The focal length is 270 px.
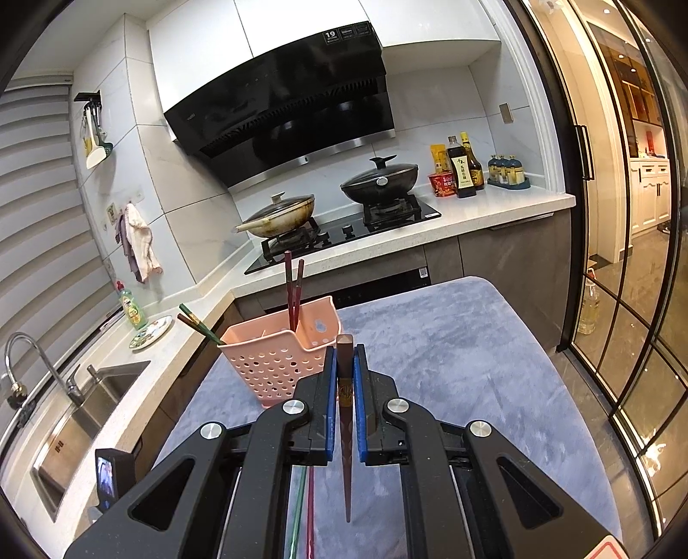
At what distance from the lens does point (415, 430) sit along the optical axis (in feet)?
0.203

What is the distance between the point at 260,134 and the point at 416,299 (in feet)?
3.286

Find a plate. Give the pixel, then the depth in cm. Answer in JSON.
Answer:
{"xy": [151, 333], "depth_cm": 72.6}

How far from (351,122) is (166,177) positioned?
81.6cm

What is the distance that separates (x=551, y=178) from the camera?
2.413ft

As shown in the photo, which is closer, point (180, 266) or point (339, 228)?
point (180, 266)

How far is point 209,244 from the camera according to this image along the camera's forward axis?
1034 millimetres

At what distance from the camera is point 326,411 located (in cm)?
7.5

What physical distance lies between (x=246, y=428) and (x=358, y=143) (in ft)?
4.201

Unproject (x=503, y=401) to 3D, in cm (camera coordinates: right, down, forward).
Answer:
(20.0, 14.3, 27.4)

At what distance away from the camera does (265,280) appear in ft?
2.837

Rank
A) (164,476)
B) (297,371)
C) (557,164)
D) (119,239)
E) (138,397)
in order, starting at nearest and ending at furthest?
(164,476) → (297,371) → (138,397) → (557,164) → (119,239)

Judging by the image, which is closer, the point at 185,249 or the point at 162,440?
the point at 162,440

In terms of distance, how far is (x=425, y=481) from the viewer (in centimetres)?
4.5

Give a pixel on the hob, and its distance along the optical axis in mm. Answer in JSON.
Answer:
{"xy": [344, 228], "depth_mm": 929}

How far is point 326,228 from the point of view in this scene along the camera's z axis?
3.879 ft

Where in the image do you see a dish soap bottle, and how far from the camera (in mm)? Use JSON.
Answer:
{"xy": [134, 307], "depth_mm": 850}

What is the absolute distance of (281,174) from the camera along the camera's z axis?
1.248 meters

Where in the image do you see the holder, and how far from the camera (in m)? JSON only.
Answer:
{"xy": [276, 364], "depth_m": 0.359}

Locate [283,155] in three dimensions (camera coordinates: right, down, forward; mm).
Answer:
(-294, -630, 1125)

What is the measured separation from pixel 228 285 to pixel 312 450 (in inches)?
38.32
